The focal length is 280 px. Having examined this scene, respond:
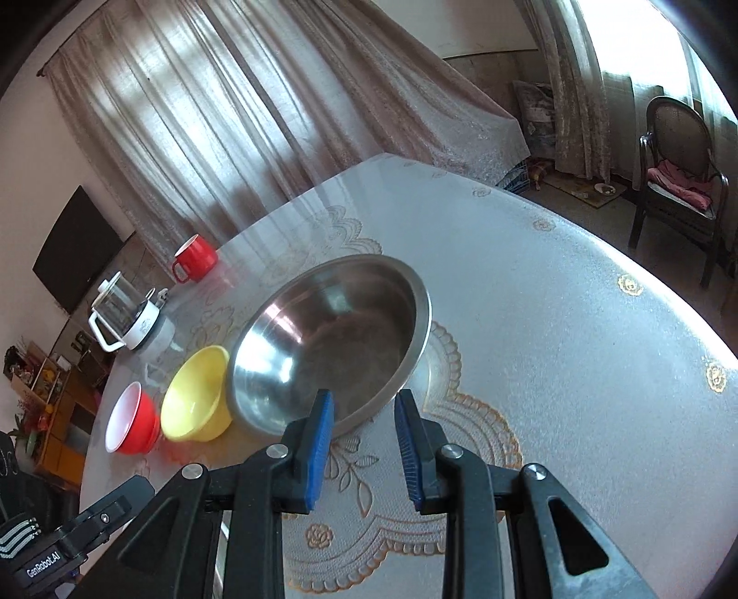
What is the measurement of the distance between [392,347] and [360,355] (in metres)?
0.030

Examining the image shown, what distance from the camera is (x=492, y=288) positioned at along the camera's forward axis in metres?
0.230

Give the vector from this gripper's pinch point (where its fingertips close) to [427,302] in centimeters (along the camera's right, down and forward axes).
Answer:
(4.0, -4.8, 4.6)

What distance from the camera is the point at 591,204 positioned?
4.133ft

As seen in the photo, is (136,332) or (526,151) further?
(526,151)

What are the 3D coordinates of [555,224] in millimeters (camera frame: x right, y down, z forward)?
(210, -106, 244)

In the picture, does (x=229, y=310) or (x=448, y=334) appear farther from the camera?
(x=229, y=310)

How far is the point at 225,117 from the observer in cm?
114.9

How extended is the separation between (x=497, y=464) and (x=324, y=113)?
1.698 meters

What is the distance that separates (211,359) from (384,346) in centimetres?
19.4

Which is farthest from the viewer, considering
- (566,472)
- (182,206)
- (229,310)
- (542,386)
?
(182,206)

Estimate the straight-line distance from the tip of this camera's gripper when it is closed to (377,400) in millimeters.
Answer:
19

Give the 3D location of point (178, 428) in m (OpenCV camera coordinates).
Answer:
(-0.193, 0.113, 0.236)

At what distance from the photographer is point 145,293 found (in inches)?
66.09

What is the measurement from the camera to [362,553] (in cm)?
13.2

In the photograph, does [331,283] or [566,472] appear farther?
[331,283]

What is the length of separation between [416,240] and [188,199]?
1.672m

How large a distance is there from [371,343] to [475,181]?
308 mm

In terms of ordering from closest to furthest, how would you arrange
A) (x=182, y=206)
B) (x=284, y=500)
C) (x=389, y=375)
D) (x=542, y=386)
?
(x=284, y=500)
(x=542, y=386)
(x=389, y=375)
(x=182, y=206)

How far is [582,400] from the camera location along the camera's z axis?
0.137 m

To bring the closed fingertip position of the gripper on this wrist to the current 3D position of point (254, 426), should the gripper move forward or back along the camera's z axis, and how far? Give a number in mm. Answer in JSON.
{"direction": "forward", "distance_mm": 39}

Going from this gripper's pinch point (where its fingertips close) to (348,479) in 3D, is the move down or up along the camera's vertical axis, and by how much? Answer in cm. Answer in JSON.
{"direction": "down", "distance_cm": 7.2}

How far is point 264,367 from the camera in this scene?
233 mm

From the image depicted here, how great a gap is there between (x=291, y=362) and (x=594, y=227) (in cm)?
174.8

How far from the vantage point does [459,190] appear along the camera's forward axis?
14.34 inches

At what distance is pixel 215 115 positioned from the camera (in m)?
1.118

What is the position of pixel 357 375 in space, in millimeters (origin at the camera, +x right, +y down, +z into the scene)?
(-4, 44, 226)
